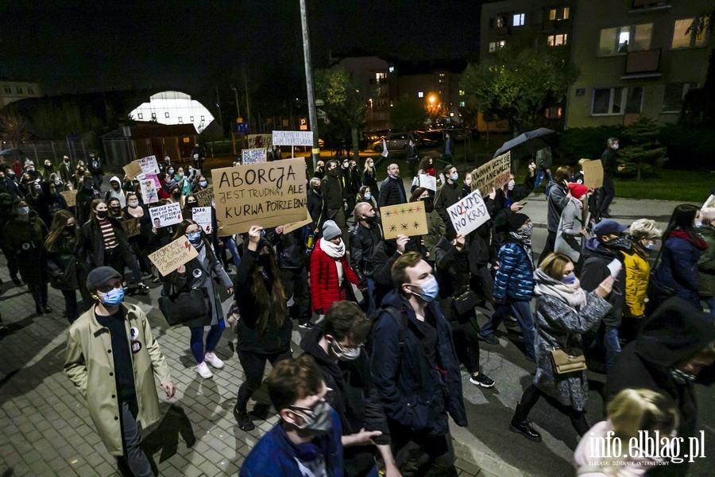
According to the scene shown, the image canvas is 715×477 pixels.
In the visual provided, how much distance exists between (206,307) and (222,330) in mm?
588

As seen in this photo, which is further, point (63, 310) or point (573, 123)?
point (573, 123)

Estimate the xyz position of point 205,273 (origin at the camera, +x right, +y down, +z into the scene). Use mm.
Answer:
(-1854, 421, 5578)

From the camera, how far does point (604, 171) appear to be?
11.6 meters

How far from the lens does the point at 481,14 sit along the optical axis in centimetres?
4878

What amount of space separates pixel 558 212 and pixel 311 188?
15.9 ft

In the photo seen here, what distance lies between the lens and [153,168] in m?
12.0

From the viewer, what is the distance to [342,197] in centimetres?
1185

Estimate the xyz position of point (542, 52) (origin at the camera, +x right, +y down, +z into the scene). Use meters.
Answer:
(11.03, -11.12, 27.33)

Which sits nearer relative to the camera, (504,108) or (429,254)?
(429,254)

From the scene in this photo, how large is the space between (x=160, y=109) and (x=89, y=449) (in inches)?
2541

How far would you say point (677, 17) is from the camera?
25172mm

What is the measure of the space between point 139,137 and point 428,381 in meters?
42.7

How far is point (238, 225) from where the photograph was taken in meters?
4.42

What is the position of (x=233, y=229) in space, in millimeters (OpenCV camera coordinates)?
(-1169, -86, 4332)

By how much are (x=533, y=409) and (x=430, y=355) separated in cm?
226

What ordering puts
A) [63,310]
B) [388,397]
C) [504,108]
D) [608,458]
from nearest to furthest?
1. [608,458]
2. [388,397]
3. [63,310]
4. [504,108]

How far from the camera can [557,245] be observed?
7.17 meters

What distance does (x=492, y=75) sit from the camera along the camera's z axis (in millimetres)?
27516

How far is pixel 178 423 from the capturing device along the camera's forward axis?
15.6 feet

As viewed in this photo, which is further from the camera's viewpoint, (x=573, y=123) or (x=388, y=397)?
(x=573, y=123)

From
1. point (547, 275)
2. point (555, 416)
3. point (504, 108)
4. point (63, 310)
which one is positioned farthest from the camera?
point (504, 108)

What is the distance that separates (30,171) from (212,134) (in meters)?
47.2
